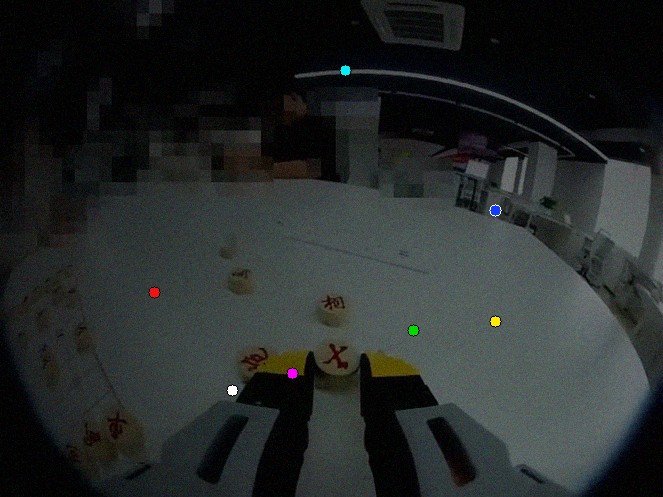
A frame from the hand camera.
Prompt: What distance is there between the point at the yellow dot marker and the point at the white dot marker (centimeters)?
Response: 22.6 centimeters

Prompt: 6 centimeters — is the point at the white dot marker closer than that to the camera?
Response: no

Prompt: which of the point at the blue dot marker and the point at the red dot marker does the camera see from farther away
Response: the point at the blue dot marker

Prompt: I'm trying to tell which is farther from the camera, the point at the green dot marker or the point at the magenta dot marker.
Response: the point at the green dot marker

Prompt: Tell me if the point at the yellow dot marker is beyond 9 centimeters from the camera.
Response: yes

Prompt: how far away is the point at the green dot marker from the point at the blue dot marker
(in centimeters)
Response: 535.7 centimeters

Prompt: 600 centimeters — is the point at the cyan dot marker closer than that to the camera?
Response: yes

